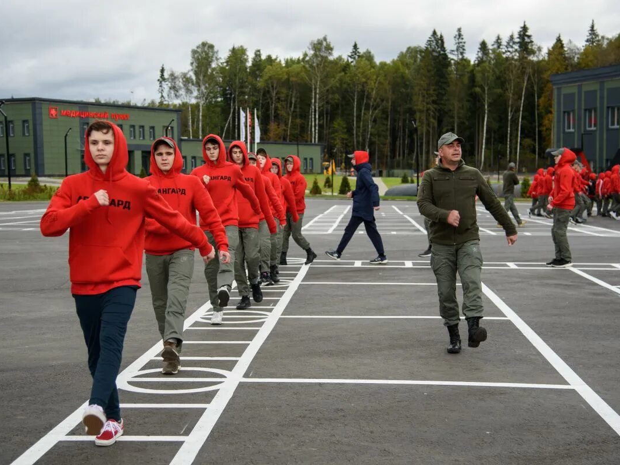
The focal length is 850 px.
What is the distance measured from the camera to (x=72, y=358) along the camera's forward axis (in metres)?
7.43

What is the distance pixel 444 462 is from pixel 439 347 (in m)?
3.35

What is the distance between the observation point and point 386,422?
211 inches

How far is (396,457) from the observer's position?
4.67m

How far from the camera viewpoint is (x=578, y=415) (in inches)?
219

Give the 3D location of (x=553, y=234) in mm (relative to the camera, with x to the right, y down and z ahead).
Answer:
(4356, 36, 15226)

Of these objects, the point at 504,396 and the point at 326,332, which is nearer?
the point at 504,396

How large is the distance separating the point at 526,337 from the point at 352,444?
13.0 feet

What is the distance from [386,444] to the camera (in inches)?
193

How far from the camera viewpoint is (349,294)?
1164cm

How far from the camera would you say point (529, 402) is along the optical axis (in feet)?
19.3

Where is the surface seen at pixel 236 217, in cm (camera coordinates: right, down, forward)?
(-84, -17, 976)

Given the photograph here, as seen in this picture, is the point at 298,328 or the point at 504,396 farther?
the point at 298,328

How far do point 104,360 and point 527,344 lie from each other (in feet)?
14.9

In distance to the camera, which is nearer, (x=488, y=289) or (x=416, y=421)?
(x=416, y=421)

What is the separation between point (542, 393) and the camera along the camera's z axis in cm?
613

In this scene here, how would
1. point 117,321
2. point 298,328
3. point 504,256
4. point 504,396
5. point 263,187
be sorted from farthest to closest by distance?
point 504,256 > point 263,187 > point 298,328 > point 504,396 > point 117,321

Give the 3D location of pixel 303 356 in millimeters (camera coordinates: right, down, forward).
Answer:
(-61, 1084, 7430)

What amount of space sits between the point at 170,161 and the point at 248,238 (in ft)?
10.2

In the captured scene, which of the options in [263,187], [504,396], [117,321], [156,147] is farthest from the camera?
[263,187]

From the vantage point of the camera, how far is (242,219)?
33.5 feet

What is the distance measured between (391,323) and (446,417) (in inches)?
148

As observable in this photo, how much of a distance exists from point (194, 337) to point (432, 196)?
8.98 ft
